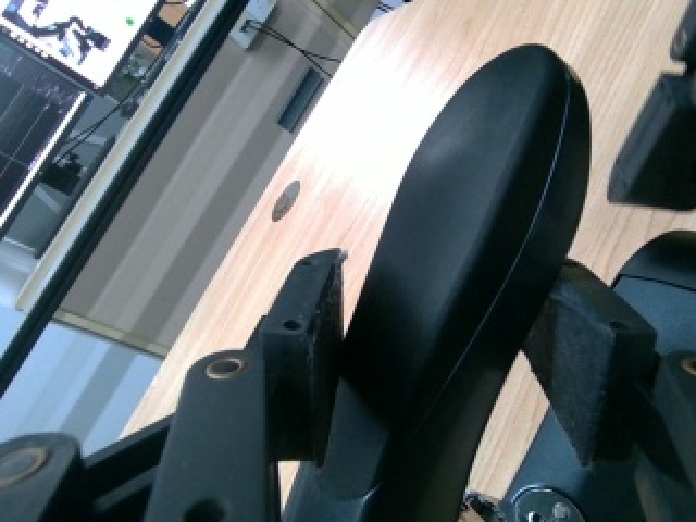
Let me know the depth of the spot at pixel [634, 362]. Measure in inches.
2.6
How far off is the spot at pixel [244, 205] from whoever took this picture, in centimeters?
157.2
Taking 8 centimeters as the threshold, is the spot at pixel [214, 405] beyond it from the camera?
No
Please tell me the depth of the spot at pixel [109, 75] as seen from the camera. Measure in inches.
64.5
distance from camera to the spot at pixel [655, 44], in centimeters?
20.9
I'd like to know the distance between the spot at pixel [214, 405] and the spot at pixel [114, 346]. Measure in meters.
1.503
